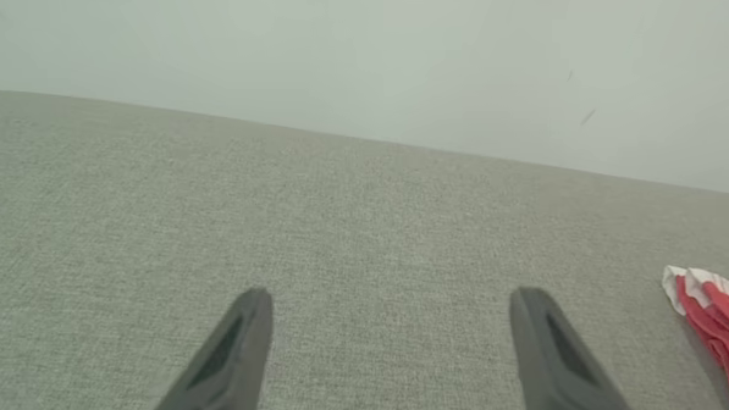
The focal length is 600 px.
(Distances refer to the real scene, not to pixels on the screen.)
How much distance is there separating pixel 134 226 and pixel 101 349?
0.088 meters

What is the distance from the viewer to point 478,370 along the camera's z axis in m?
0.234

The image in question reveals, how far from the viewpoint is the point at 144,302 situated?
0.812ft

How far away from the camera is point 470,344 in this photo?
24.6 centimetres

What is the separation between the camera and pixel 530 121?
25.30 inches

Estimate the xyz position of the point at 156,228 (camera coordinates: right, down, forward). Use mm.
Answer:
(-102, 12, 297)

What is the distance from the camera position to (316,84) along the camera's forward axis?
627mm

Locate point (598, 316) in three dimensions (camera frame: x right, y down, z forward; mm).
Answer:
(114, 54, 277)

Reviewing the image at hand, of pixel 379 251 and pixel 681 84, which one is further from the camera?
pixel 681 84

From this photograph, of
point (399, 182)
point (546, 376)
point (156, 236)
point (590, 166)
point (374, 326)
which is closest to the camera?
point (546, 376)

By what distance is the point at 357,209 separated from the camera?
34.1 cm

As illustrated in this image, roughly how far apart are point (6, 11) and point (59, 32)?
50 mm

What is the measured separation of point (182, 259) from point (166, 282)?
0.019 metres

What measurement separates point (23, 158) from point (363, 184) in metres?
0.199

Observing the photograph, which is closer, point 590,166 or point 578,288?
point 578,288

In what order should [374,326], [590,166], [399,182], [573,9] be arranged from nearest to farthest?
[374,326] < [399,182] < [573,9] < [590,166]

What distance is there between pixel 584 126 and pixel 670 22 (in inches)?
5.00

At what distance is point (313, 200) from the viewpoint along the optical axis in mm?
342

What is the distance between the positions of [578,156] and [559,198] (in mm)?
280

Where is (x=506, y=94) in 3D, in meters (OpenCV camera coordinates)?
(0.149, -0.114, 0.631)

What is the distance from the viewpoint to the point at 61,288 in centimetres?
25.0

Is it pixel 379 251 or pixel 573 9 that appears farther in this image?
pixel 573 9

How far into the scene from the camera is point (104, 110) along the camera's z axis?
0.444 metres
